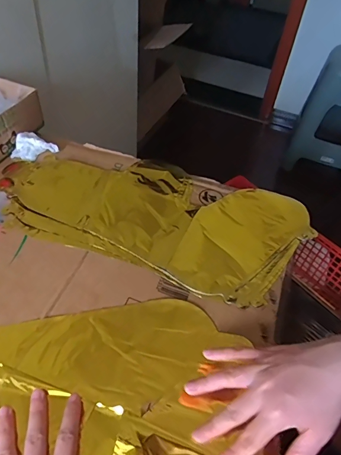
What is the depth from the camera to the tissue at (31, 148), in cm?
59.3
